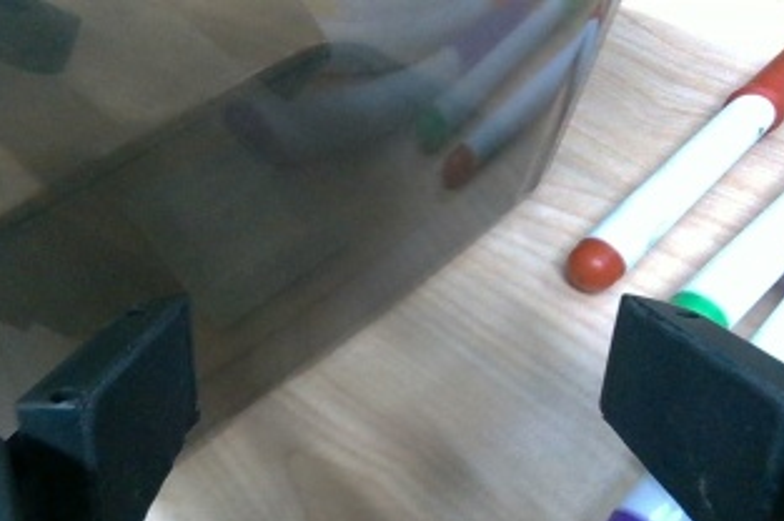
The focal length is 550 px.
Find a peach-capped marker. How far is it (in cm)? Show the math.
Location: (760, 103)
Endpoints: (685, 143), (719, 177)
Span in the image = √((719 − 685)² + (177 − 143)²) = 48 px
Physical span ≈ 1.4 cm
Distance from the camera = focal length × physical span ÷ span in the image = 550 × 1.4 ÷ 48 = 16.0 cm
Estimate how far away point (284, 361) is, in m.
0.146
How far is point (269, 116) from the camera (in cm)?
8.9
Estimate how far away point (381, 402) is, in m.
0.147
